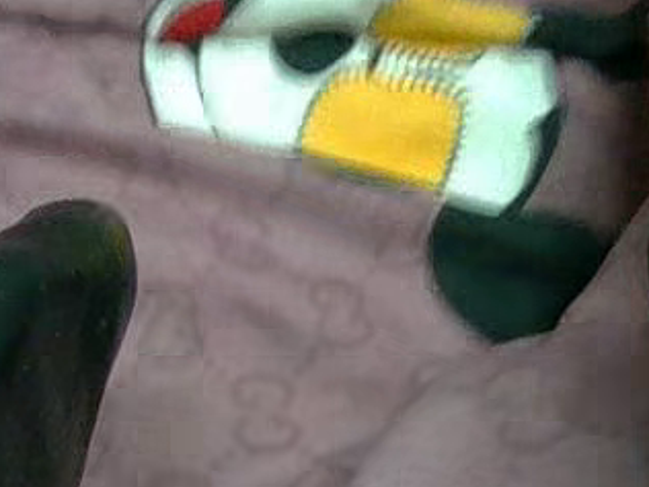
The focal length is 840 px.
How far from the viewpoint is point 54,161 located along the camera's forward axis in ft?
0.589

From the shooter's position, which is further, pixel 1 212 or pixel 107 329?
pixel 1 212

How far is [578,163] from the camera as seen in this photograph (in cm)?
19.3

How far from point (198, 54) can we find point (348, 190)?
5.1cm

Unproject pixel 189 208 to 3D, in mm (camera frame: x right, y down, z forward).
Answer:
(-28, -8, 178)

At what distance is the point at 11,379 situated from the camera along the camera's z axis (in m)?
0.066

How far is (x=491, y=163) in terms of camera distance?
0.191m

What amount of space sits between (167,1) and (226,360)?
9.6cm

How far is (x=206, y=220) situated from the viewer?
0.177m

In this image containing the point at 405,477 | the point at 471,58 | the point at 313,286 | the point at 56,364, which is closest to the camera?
the point at 56,364

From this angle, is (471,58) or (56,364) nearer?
(56,364)

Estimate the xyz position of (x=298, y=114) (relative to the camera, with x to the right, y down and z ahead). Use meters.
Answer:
(-0.006, -0.030, 0.193)

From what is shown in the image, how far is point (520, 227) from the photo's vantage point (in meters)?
0.184

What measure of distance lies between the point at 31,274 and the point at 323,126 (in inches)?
4.89

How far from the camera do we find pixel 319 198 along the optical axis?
0.183m

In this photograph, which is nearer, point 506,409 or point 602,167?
point 506,409

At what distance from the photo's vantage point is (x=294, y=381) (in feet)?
0.518

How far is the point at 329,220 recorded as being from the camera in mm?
180

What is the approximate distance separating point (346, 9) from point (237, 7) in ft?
0.089

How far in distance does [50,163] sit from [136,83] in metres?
0.028

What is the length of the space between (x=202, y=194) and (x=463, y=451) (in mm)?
78

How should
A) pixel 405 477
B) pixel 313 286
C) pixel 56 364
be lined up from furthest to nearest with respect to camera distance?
pixel 313 286 > pixel 405 477 > pixel 56 364

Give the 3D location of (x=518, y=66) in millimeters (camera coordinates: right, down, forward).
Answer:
(48, -44, 203)
